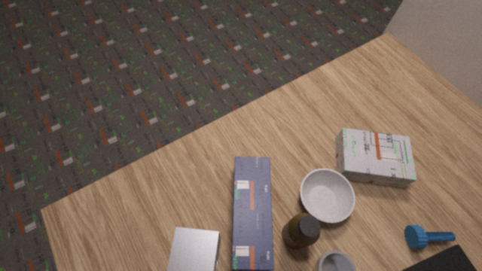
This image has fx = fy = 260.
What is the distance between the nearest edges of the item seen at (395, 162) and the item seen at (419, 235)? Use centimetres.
7.4 cm
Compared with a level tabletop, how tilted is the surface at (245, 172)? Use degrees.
0°
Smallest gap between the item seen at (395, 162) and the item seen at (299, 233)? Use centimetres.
11.6 cm
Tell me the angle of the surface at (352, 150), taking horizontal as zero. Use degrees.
0°
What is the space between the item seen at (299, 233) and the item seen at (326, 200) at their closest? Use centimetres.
1.3 cm
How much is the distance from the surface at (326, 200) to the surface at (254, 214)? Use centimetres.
15.1 cm
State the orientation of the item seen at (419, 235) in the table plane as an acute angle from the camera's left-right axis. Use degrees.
1°
